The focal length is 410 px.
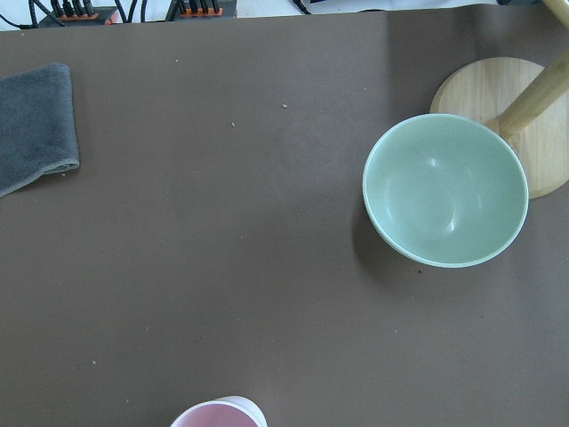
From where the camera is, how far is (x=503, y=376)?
1.159 feet

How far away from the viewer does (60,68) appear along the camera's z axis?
0.44m

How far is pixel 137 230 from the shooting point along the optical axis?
0.40 meters

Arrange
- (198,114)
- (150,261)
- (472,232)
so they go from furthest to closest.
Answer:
(198,114) → (150,261) → (472,232)

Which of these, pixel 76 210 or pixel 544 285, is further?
pixel 76 210

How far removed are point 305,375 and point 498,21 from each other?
419 millimetres

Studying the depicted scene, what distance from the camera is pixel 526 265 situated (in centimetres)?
37.7

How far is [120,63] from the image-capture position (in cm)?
45.2

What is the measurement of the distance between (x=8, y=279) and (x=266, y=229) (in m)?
0.25

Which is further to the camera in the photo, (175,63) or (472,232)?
(175,63)

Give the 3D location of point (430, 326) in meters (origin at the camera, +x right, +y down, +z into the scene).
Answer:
(0.129, 0.102, 0.367)

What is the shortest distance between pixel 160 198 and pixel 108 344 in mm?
144

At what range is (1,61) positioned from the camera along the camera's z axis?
1.505 ft

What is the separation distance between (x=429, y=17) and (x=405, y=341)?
34.3cm

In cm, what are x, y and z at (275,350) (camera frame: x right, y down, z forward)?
(-0.9, 12.3, 36.7)

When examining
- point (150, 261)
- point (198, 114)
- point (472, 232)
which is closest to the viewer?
point (472, 232)

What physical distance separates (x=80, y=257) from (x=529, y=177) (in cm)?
43.6

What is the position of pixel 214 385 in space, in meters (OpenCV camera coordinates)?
(-0.062, 0.153, 0.362)

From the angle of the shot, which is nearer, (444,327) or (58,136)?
(444,327)

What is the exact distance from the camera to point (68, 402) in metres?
0.36

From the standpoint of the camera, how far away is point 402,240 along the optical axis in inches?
14.32

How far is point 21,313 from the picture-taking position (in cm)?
38.5

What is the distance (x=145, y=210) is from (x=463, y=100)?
33.5cm
